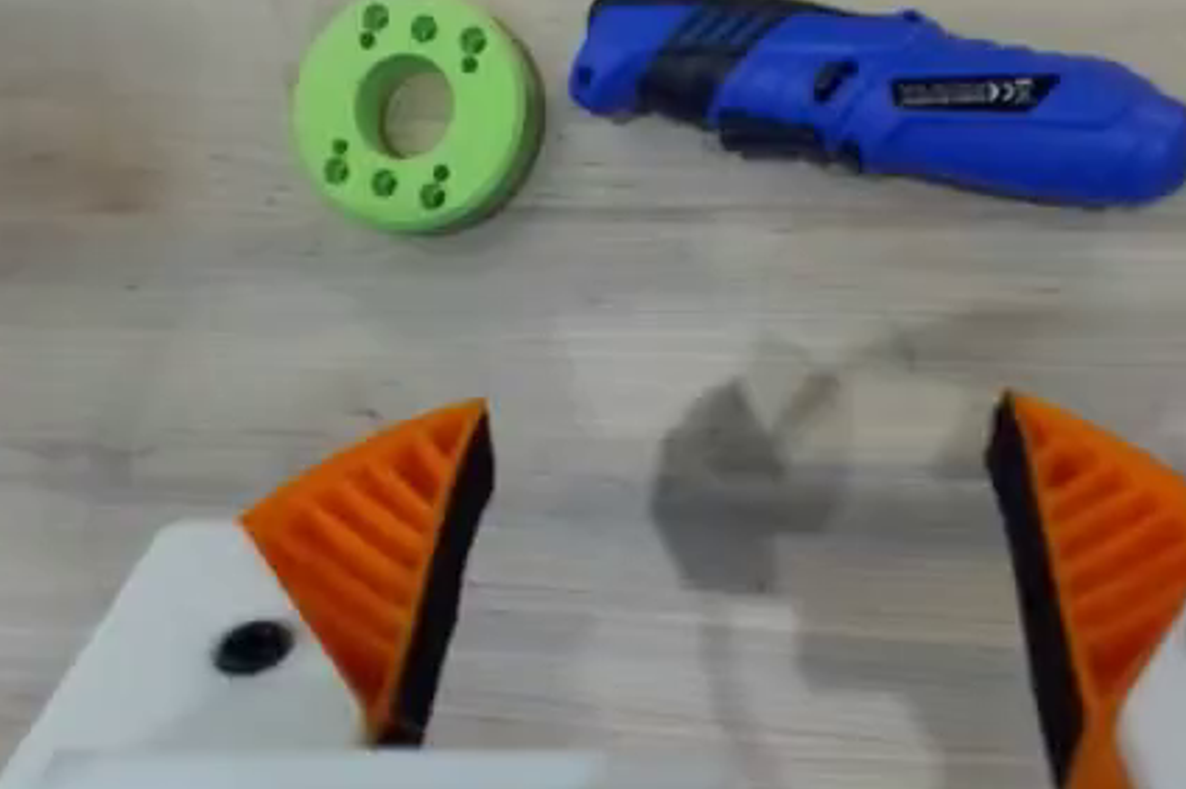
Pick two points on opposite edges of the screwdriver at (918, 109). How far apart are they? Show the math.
Real size ≈ 4.8 cm
Edge pixels: (908, 175), (932, 23)
Size in pixels = √((932 - 908)² + (175 - 23)²) = 154 px
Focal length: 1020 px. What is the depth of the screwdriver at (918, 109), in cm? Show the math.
Distance from the camera = focal length · real size / size in pixels = 1020 · 4.8 / 154 = 31.8 cm
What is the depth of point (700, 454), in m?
0.369
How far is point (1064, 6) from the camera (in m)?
0.352
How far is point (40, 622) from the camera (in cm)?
40.6
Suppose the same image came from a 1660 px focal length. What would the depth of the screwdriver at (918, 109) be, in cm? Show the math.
Distance from the camera = focal length · real size / size in pixels = 1660 · 4.8 / 154 = 51.7 cm
